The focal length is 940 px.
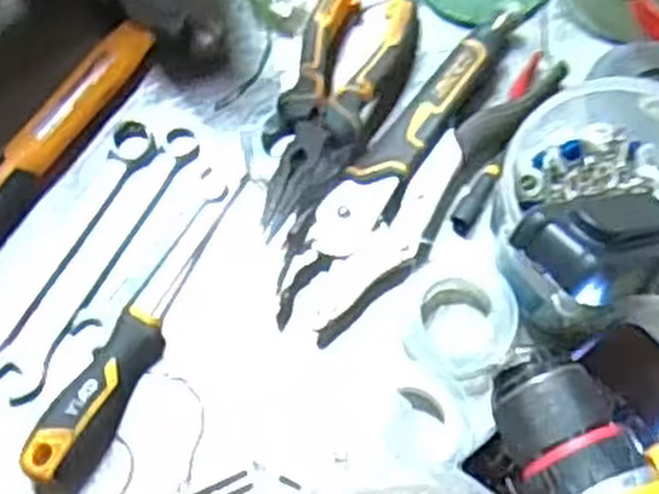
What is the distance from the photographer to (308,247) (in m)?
0.506

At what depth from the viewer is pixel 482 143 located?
53.1 cm

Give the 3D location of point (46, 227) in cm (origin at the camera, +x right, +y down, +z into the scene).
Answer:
(-15.8, -1.1, 52.6)

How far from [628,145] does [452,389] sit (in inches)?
6.38

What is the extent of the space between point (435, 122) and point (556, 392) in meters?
0.207

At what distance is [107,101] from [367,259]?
0.601ft

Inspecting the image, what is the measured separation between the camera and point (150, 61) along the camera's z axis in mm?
566

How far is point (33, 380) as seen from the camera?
1.632 feet

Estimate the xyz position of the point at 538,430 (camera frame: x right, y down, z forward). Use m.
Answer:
(0.081, 0.071, 0.361)

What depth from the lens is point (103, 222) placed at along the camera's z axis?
1.738ft

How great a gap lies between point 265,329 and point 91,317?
0.311 ft

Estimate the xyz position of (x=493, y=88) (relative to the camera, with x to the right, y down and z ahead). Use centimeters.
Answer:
(9.8, -9.4, 55.8)

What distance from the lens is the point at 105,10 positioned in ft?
1.843

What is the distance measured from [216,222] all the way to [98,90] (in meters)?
0.106

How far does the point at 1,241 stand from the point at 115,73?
118 mm

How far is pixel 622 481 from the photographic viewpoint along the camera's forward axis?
0.342 meters

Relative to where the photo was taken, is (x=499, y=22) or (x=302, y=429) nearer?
(x=302, y=429)

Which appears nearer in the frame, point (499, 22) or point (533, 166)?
point (533, 166)

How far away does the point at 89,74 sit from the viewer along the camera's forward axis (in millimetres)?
544

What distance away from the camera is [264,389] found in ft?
1.627

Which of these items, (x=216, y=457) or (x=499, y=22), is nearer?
(x=216, y=457)
